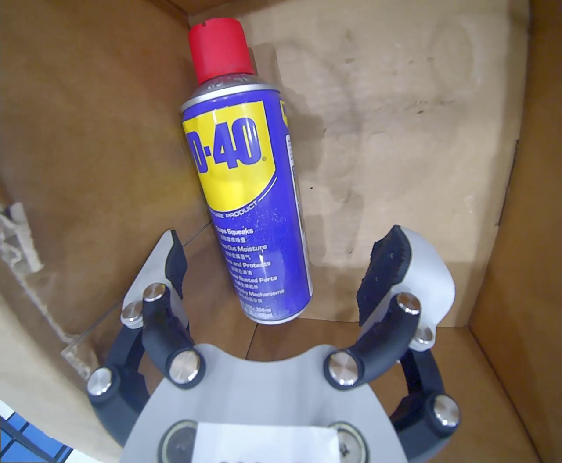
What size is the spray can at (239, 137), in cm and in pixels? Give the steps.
Real span ≈ 19.3 cm
Edges: (207, 20), (289, 319)
Span in the image = √((289 - 207)² + (319 - 20)²) = 310 px
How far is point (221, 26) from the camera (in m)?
0.10
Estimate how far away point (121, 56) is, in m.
0.09
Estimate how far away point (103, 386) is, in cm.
6.2
